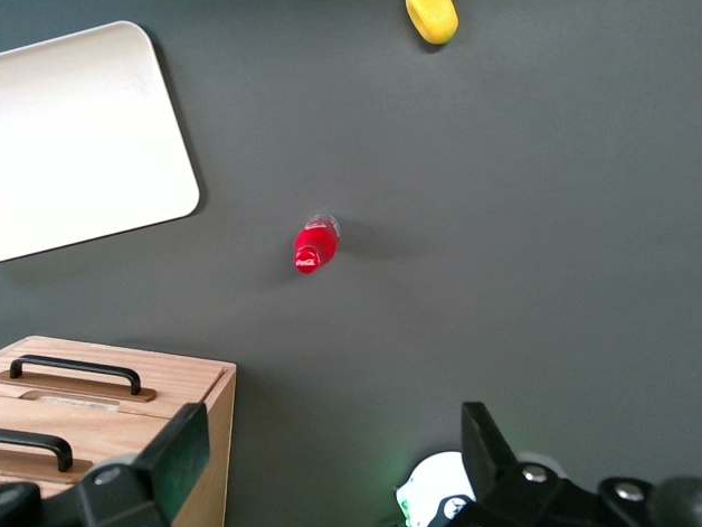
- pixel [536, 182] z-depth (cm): 62.0
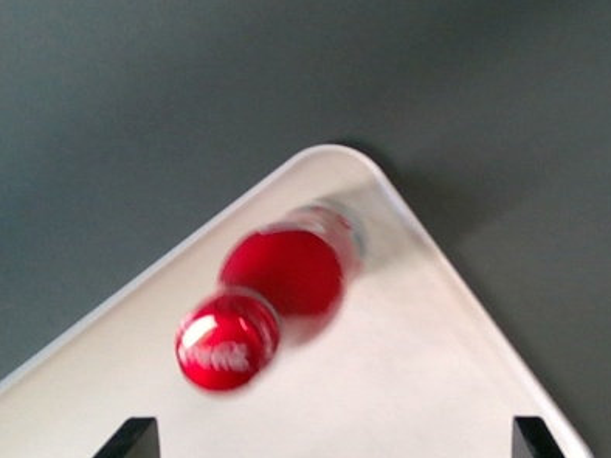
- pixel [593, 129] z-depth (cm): 31.8
